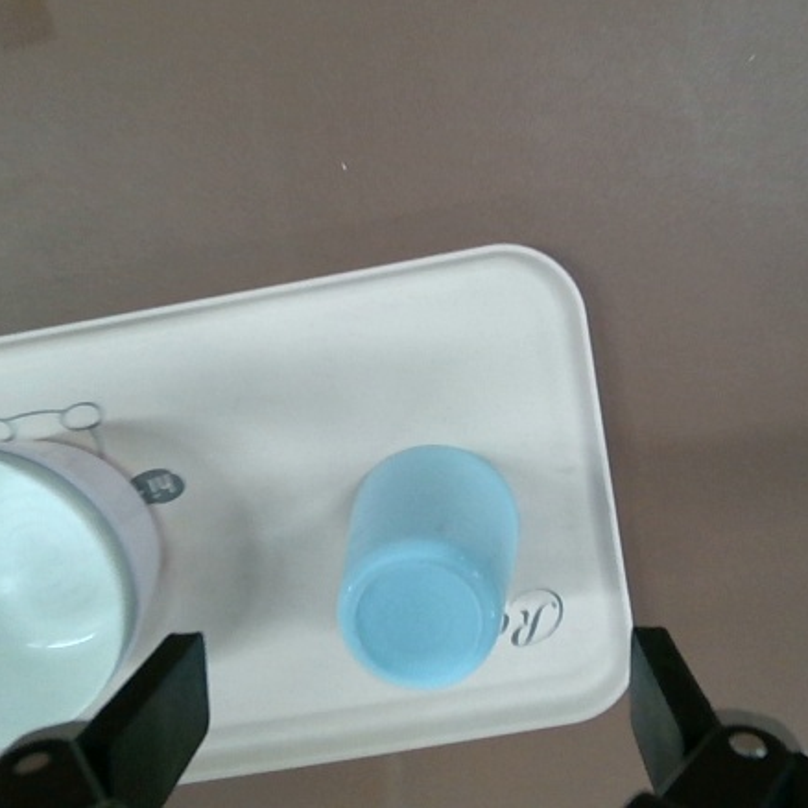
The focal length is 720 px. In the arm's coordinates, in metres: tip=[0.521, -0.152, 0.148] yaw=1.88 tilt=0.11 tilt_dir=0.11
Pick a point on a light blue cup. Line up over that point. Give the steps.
Light blue cup: at (434, 517)
Where the gripper would land: (449, 454)
Offset right in the picture ≈ -0.004 m
Offset up in the picture ≈ -0.008 m
Picture right, in the arm's axes = (cos(yaw), sin(yaw)) = (cos(1.88), sin(1.88)) = (-0.304, 0.953)
Picture up, in the arm's axes = (-sin(yaw), cos(yaw)) = (-0.953, -0.304)
Move = offset right × picture right + offset up × picture up = -0.004 × (-0.304, 0.953) + (-0.008) × (-0.953, -0.304) = (0.009, -0.001) m
New position = tip + move = (0.521, -0.152) + (0.009, -0.001) = (0.530, -0.153) m
Distance to move = √(0.009² + (-0.001)²) = 0.009 m
Lined up to begin with (within 0.02 m)? 0.009 < 0.02, so yes
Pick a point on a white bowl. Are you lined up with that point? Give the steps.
White bowl: at (15, 550)
Where the gripper would land: (449, 454)
Offset right in the picture ≈ -0.189 m
Offset up in the picture ≈ -0.039 m
Picture right, in the arm's axes = (cos(yaw), sin(yaw)) = (cos(1.88), sin(1.88)) = (-0.304, 0.953)
Picture up, in the arm's axes = (-sin(yaw), cos(yaw)) = (-0.953, -0.304)
Move = offset right × picture right + offset up × picture up = -0.189 × (-0.304, 0.953) + (-0.039) × (-0.953, -0.304) = (0.095, -0.168) m
New position = tip + move = (0.521, -0.152) + (0.095, -0.168) = (0.616, -0.320) m
Distance to move = √(0.095² + (-0.168)²) = 0.193 m
Lined up (within 0.02 m)? 0.193 ≥ 0.02, so no
